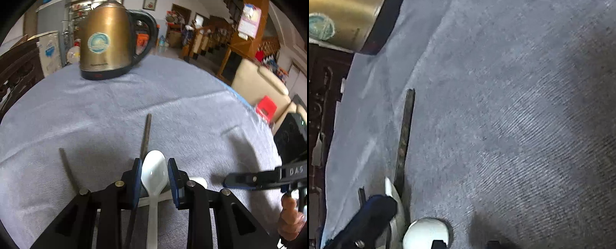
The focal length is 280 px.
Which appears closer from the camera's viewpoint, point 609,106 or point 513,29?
point 609,106

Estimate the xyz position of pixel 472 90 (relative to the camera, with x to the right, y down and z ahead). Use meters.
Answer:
(0.005, -0.017, 0.138)

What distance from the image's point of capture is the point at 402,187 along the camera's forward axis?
0.186 meters

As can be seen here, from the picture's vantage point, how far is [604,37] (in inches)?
3.20

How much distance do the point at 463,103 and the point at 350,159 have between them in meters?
0.257

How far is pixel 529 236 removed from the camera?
9.0 centimetres

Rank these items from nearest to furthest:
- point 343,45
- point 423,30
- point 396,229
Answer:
point 396,229, point 423,30, point 343,45

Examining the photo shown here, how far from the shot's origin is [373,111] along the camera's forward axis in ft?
0.938

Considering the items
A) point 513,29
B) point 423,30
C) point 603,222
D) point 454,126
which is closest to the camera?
point 603,222

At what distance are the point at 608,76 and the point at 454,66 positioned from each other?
9.5 centimetres

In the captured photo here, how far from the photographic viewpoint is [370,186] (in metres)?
0.247

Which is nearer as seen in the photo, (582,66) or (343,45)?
(582,66)

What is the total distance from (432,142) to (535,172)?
7.9 cm

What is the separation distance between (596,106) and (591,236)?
40mm

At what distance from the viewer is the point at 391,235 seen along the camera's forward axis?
178 millimetres

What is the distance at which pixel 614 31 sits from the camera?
78mm

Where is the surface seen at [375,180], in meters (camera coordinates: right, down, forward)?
(-0.080, 0.050, 0.238)

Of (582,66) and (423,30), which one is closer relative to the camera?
(582,66)

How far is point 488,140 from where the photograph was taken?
0.393ft

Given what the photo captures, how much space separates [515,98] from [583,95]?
0.032 metres

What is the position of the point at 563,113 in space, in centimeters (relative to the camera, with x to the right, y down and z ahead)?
(3.4, -0.4, 9.0)

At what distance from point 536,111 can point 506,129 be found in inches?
0.65

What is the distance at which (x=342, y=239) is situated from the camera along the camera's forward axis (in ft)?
0.513
